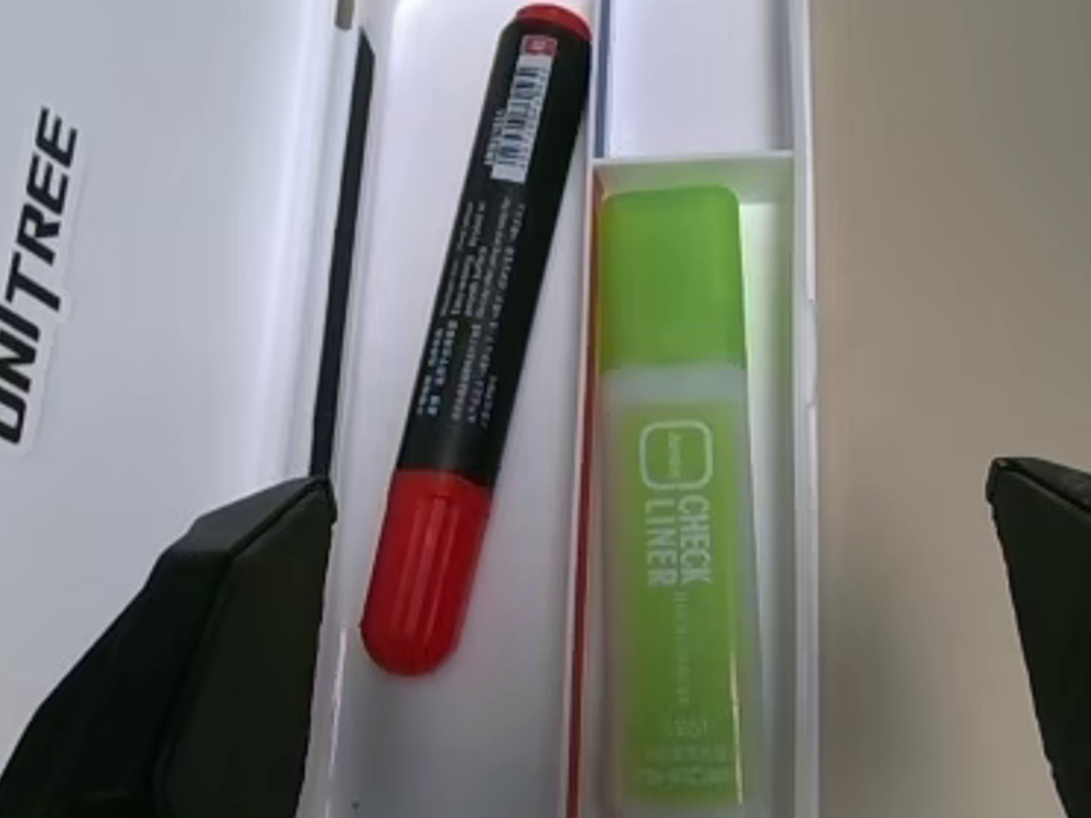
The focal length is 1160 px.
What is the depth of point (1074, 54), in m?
0.22
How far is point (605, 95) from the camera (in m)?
0.22
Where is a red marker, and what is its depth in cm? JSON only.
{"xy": [532, 104], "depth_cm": 21.2}
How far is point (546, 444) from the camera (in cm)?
20.4
